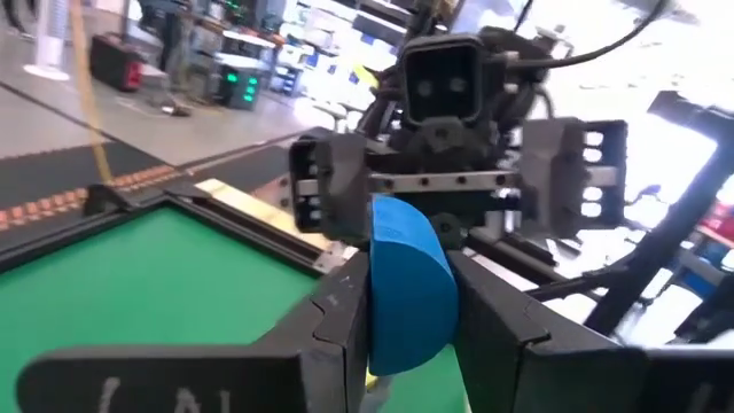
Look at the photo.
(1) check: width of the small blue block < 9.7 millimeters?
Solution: No
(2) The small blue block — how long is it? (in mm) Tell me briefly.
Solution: Measured along its longest side, the small blue block is about 44 millimeters.
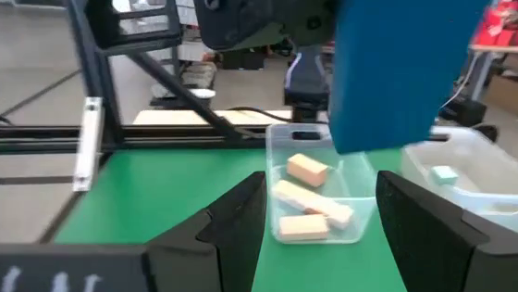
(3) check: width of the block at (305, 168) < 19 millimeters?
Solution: No
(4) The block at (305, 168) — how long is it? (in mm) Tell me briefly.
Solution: Measured along its longest side, the block at (305, 168) is about 68 millimeters.
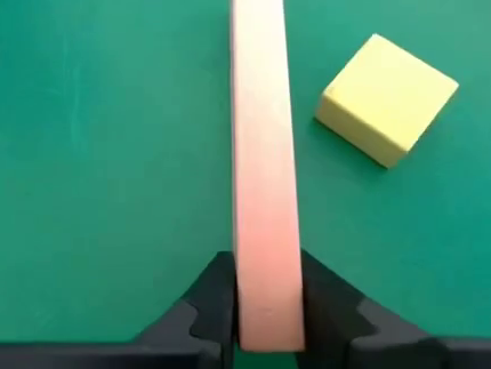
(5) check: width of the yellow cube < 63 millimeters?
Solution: Yes
